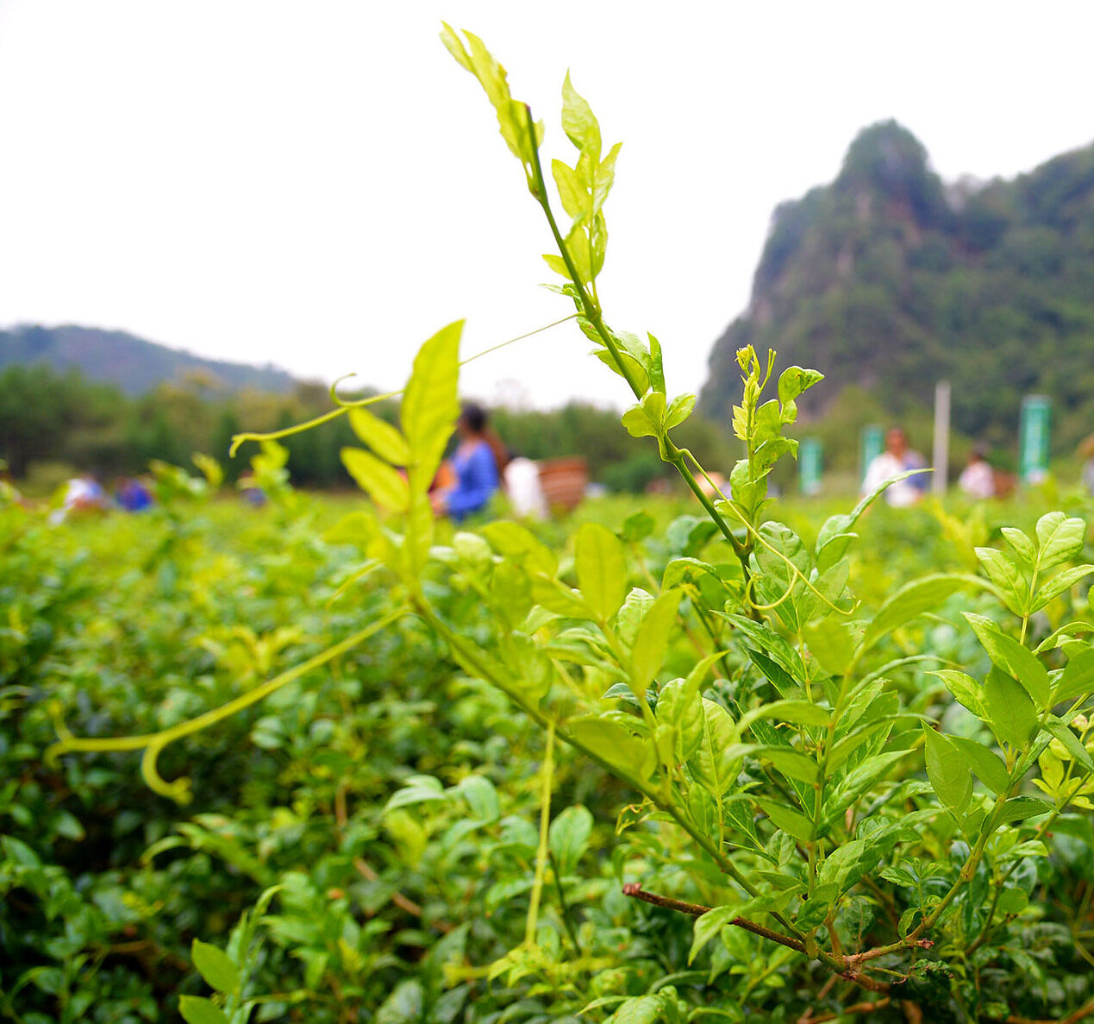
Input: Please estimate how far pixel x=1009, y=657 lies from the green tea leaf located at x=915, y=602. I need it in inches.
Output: 3.1 inches
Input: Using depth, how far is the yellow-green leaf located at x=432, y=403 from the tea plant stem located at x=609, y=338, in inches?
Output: 3.7 inches
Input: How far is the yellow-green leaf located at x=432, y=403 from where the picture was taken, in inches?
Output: 9.5 inches
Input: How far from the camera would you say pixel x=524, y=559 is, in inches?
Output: 11.5 inches
